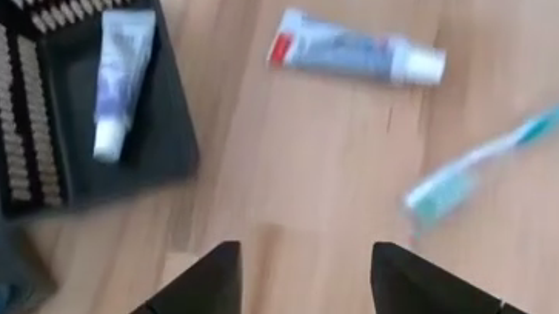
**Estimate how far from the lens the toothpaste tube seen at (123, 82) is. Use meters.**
The camera is 0.297 meters from the toothpaste tube seen at (123, 82).

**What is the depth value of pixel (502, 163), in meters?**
Roughly 0.275 meters.

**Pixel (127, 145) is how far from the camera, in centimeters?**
That's 30.8 centimeters.

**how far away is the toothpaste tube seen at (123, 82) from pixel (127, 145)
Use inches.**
Straight line: 1.5 inches.

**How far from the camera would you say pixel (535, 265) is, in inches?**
Around 10.2 inches.

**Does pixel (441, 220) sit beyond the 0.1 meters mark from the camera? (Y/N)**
Y

